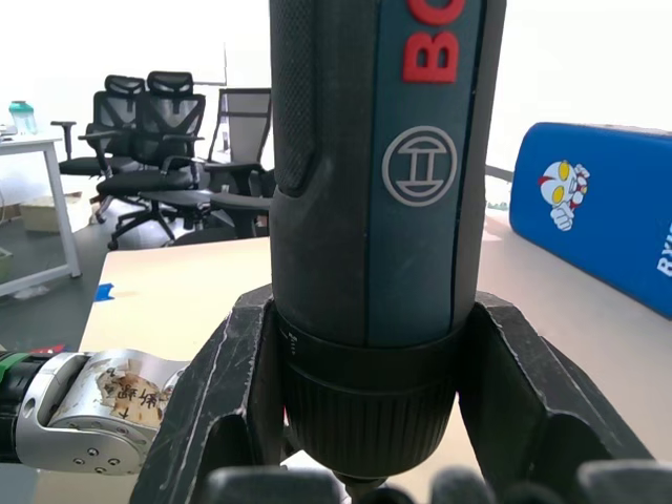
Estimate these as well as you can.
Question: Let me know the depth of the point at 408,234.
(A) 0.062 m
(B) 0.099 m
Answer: (A) 0.062 m

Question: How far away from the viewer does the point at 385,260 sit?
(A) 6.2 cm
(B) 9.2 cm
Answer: (A) 6.2 cm

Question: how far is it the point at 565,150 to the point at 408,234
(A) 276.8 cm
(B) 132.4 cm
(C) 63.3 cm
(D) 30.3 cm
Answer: (C) 63.3 cm

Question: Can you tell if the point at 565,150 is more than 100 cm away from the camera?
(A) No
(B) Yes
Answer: (A) No

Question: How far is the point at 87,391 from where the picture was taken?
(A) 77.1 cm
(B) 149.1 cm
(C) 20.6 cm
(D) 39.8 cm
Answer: (C) 20.6 cm

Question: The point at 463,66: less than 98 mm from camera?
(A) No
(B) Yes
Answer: (B) Yes

